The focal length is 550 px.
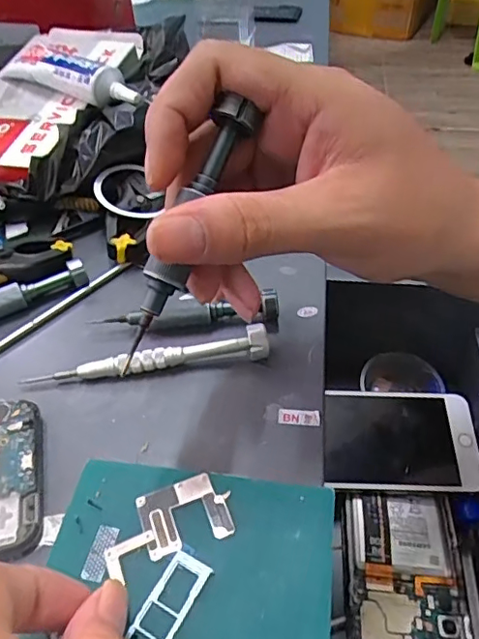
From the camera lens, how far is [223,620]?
0.643 ft

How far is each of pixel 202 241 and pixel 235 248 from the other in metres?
0.01

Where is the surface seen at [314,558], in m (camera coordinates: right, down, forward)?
(0.028, 0.091, 0.212)

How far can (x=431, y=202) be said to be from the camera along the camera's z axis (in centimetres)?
20.2

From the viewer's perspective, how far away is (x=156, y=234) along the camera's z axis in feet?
0.58

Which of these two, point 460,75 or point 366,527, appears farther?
point 460,75

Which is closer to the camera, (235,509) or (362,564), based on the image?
(235,509)

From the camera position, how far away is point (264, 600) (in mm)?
201

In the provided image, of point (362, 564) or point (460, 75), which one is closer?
point (362, 564)

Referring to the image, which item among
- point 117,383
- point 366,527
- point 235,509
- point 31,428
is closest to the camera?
point 235,509

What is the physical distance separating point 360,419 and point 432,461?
0.06m

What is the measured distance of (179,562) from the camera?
21.0cm

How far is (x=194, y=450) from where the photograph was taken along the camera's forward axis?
0.26 meters

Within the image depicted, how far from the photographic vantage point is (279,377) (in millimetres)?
288

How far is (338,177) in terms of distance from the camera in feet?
0.63

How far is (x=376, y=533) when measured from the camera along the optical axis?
14.75 inches

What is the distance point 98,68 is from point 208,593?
1.163 ft

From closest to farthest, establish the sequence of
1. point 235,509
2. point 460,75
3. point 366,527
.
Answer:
point 235,509 < point 366,527 < point 460,75

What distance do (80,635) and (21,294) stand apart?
0.21 metres

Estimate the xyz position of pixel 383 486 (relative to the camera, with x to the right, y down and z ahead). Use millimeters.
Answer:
(101, 117, 389)

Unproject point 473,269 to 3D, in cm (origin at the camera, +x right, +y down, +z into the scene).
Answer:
(10.3, -2.2, 24.0)

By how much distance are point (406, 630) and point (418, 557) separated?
0.05 meters

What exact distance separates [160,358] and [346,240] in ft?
0.44
